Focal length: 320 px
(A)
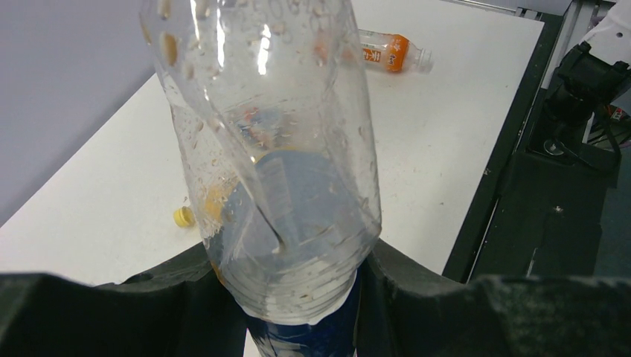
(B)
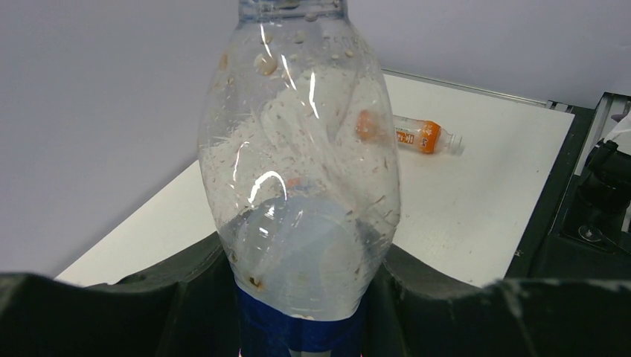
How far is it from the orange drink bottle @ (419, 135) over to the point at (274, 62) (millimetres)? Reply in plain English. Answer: Looks like 623mm.
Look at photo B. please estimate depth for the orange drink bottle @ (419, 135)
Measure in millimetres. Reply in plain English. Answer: Depth: 653mm.
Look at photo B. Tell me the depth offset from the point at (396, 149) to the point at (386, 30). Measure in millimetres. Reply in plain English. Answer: 215mm, approximately.
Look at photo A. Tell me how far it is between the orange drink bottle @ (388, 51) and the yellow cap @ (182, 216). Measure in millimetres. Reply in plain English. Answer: I get 460mm.
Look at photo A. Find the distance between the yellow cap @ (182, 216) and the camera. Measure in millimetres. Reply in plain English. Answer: Estimated at 504mm.
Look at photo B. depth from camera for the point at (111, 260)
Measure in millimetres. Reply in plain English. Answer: 651mm.
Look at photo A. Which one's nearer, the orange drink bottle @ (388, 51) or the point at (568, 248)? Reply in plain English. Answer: The point at (568, 248), by the look of it.
